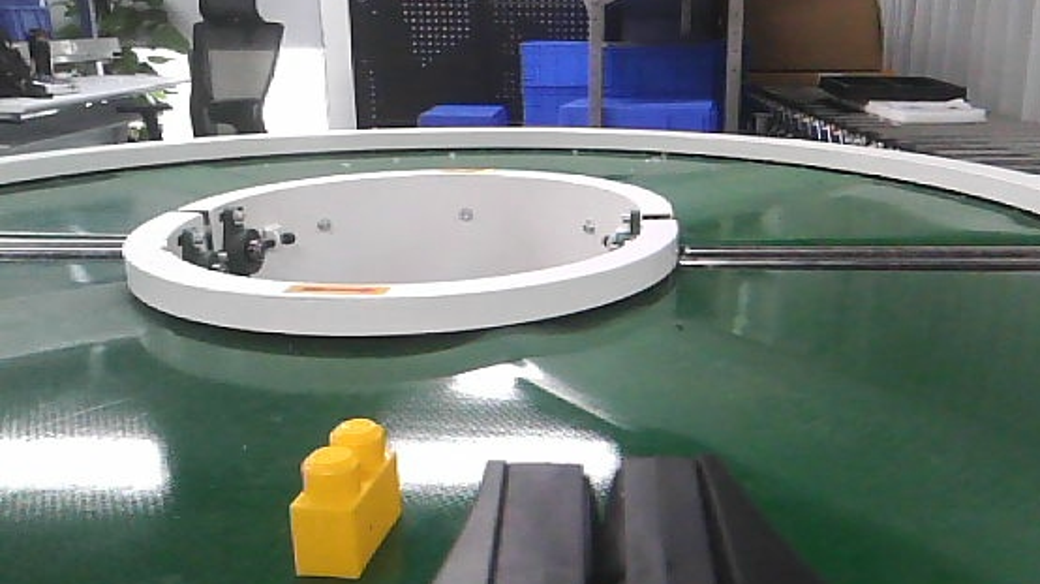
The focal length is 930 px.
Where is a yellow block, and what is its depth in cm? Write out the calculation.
Location: (348, 506)
Edge pixels: (346, 421), (346, 577)
Span in pixels = 577 − 421 = 156 px
Physical span ≈ 7.6 cm
Depth = focal length × physical span ÷ span in pixels = 930 × 7.6 ÷ 156 = 45.3 cm
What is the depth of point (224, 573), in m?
0.442
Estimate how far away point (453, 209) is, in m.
1.341
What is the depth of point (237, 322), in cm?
76.7
